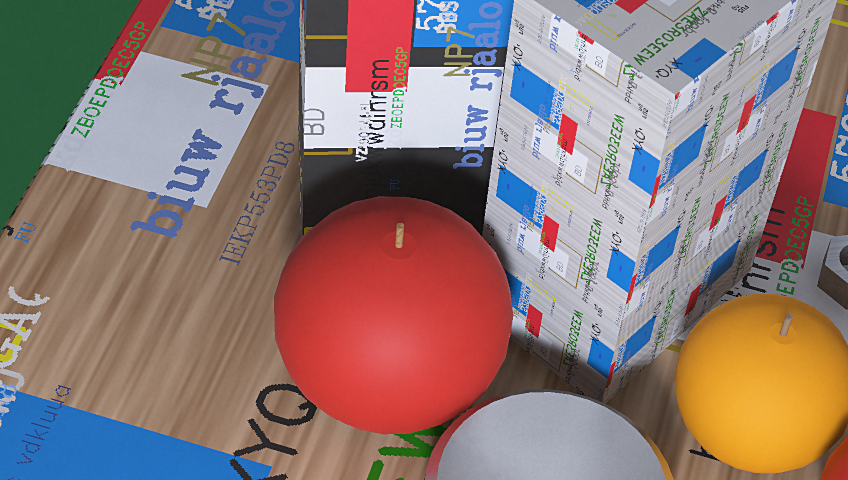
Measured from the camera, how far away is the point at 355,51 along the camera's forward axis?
2.056 ft

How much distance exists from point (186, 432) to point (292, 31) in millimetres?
208

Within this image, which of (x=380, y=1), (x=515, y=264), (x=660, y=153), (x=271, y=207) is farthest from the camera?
(x=271, y=207)

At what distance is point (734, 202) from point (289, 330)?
0.538 ft

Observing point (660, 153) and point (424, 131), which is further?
point (424, 131)

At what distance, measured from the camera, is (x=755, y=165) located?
645 mm

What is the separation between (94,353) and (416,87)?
0.155 m

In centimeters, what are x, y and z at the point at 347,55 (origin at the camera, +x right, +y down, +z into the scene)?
(-2.6, -6.3, 62.8)

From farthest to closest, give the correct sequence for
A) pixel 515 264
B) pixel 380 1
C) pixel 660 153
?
pixel 515 264, pixel 380 1, pixel 660 153

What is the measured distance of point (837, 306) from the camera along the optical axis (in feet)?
2.333

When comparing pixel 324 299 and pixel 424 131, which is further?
pixel 424 131

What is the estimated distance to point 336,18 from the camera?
614 mm

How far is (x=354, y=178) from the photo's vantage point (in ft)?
2.222

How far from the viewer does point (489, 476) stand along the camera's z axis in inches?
24.06

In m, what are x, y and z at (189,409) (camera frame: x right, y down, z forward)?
(-0.084, 0.061, 0.662)

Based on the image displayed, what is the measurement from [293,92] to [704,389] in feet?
0.760

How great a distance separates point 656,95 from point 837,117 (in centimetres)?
24.7

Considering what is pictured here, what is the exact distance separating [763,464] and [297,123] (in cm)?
24.3

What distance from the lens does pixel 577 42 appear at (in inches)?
22.23

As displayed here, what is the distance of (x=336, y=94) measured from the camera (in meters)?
0.642

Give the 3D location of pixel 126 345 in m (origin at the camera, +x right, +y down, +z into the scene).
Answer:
(-0.110, 0.039, 0.679)

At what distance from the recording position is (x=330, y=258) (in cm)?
61.8

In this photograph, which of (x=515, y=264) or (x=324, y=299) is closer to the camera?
(x=324, y=299)
